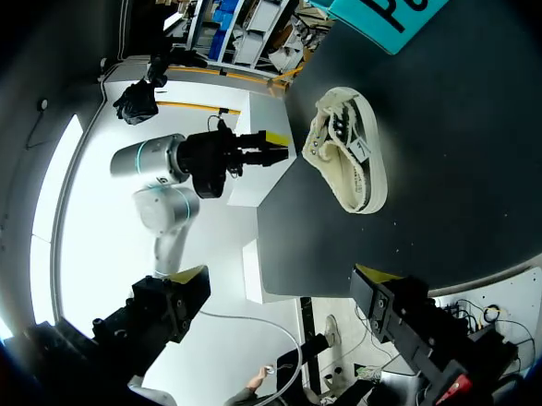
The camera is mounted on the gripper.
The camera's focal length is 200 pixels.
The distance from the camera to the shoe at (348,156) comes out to 0.268 meters.
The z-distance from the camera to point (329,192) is 0.413 meters.
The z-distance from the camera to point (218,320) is 1.373 meters.
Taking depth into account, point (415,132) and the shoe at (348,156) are 0.117 meters apart.
